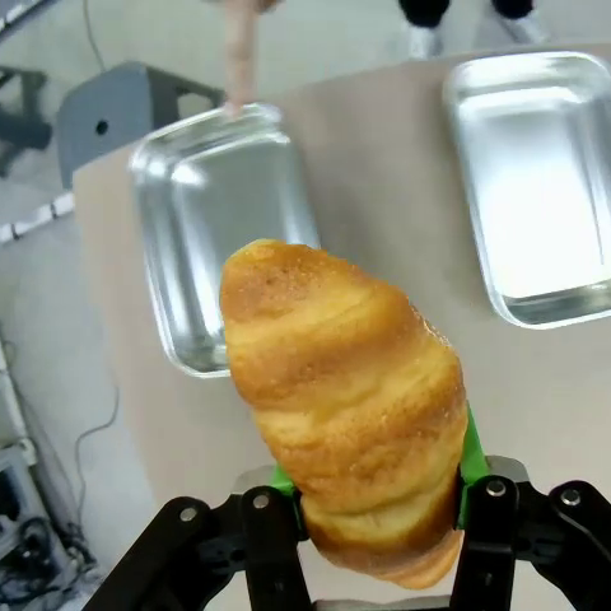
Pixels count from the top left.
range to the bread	0.102 m.
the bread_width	0.052 m.
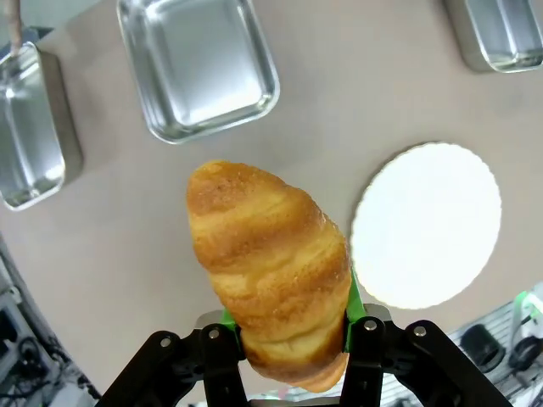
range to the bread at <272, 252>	0.101 m.
